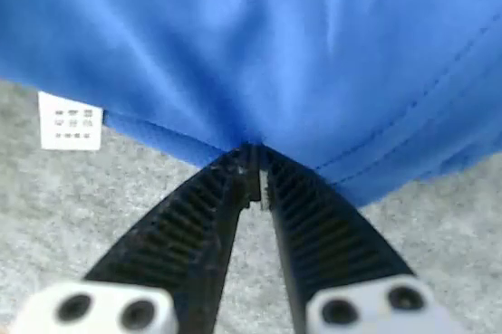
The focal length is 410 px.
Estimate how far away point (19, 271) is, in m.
0.18
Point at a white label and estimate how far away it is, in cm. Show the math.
Position in the image: (72, 121)
Edges: (40, 120), (102, 122)
Span in the image = √((102 - 40)² + (122 - 120)²) = 62 px
True span ≈ 2.1 cm
Distance from the camera = focal length · true span / span in the image = 410 · 2.1 / 62 = 13.9 cm
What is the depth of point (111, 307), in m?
0.07
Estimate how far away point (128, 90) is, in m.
0.12
